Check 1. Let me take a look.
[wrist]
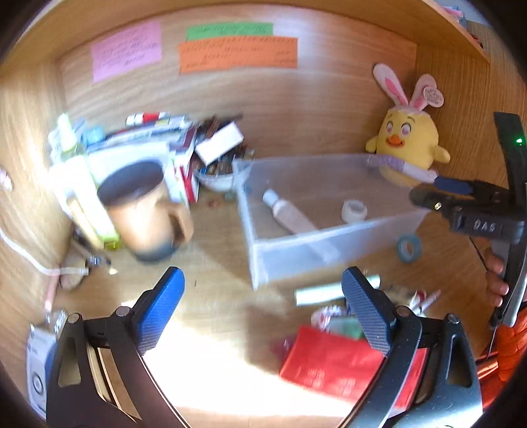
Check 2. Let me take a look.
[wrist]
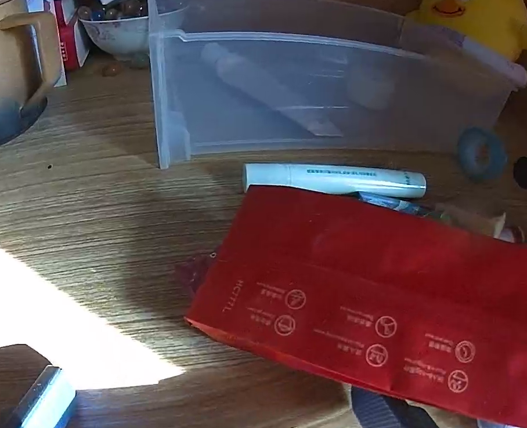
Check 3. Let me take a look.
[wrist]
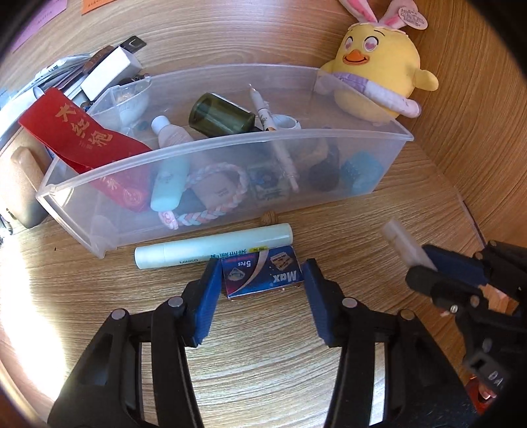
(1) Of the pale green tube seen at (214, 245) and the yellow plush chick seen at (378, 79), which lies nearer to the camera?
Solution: The pale green tube.
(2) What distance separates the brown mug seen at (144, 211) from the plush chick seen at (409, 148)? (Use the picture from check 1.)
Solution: 434 millimeters.
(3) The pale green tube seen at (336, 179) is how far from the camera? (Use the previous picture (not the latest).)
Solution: 184 millimeters.
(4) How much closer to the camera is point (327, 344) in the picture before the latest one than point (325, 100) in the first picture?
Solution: 260 millimeters.
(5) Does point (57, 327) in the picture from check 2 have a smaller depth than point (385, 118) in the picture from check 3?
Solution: Yep.
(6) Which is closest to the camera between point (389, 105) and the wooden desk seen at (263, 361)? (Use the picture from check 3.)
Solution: The wooden desk seen at (263, 361).
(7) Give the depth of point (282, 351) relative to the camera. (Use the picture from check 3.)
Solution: 98 millimeters.
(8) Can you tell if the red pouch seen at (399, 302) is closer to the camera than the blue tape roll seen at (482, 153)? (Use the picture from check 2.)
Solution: Yep.
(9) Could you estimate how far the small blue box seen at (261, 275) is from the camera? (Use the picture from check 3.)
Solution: 119 millimeters.
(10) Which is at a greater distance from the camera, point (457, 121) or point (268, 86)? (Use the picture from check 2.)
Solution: Point (457, 121).
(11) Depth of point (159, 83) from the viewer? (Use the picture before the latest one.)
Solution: 156 millimeters.
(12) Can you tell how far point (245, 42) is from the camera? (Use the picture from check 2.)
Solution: 155 millimeters.
